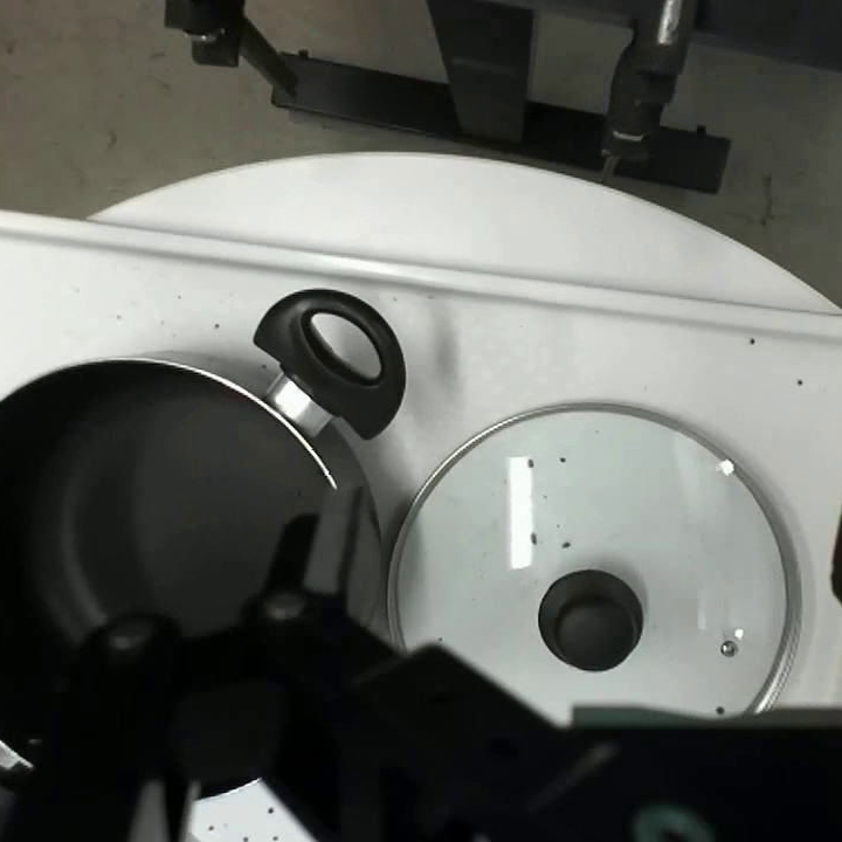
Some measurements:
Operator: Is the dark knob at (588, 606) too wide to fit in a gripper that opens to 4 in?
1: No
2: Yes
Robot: 1
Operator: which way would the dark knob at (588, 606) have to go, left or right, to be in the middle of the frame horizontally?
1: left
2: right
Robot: 1
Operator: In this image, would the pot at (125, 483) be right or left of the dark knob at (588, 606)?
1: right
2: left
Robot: 2
